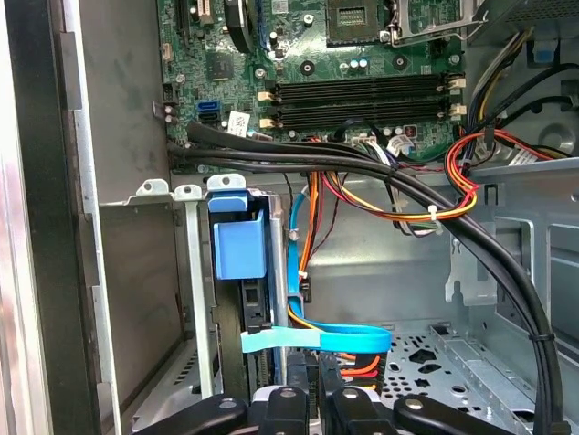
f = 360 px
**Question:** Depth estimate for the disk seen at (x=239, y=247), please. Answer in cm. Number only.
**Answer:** 16.5

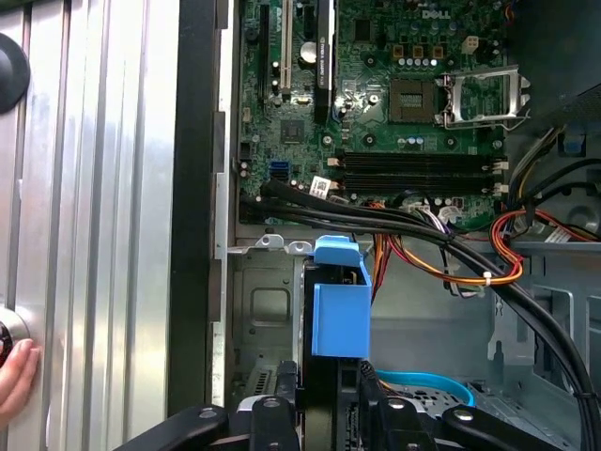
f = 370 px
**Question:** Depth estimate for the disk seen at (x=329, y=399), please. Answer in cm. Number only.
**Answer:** 13.2

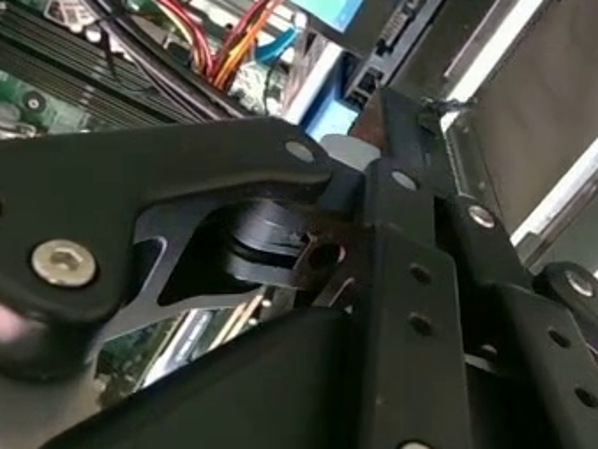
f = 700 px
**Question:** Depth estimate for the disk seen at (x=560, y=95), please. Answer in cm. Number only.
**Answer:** 27.8

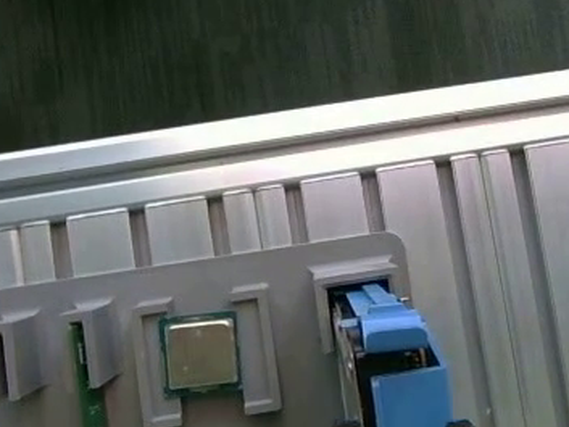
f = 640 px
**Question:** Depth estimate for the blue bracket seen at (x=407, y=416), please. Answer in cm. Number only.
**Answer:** 16.6

